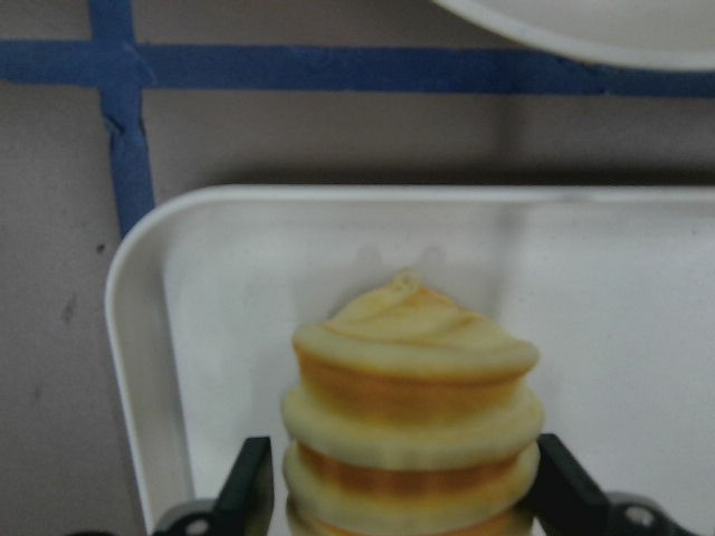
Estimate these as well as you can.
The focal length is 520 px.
Looking through the camera, the point at (x=106, y=436) is about 160 mm away.
Seen from the camera, the point at (x=351, y=22) lies at a depth of 120 mm.
Measured from the camera, the point at (x=123, y=472) is 166 mm away.
The distance from the point at (x=282, y=280) to the point at (x=136, y=289) is 38 mm.
The distance between the lens and the point at (x=308, y=287) is 140 mm.
